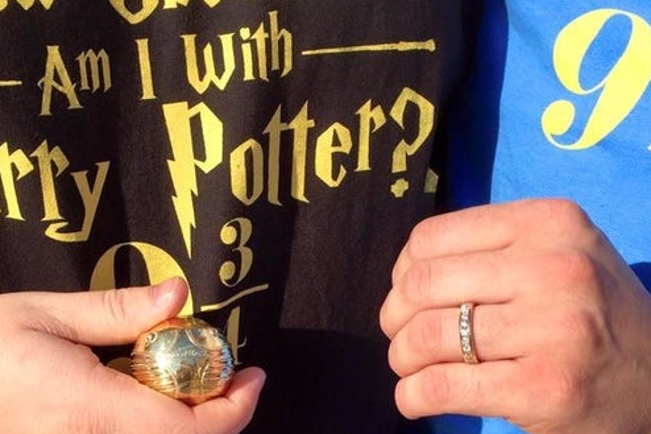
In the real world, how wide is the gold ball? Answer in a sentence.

The gold ball is approximately 3.5 cm in width.

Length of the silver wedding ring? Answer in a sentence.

The longest visible dimension of the silver wedding ring is 2.1 cm.

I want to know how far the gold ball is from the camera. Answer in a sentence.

Seen from the camera, the gold ball lies at a depth of 47.7 cm.

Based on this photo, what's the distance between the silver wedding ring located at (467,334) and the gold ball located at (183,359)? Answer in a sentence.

The vector from the silver wedding ring located at (467,334) to the gold ball located at (183,359) has a length of 10.0 cm.

